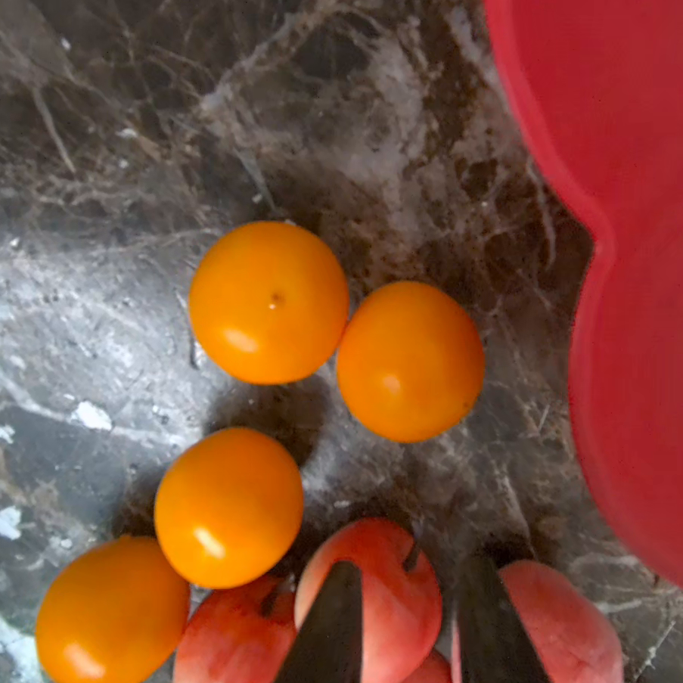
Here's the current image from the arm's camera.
Question: Ignore everything else; how wide is the orange fruit at <267, 291>?
Answer: 3.1cm

Question: How much distance separates the camera from the peach at <373, 543>?
a. 6.2cm
b. 3.0cm
c. 12.8cm
Answer: c.

Question: What distance is the orange fruit at <267, 291> from the camera at?
a. 18.5cm
b. 9.8cm
Answer: b.

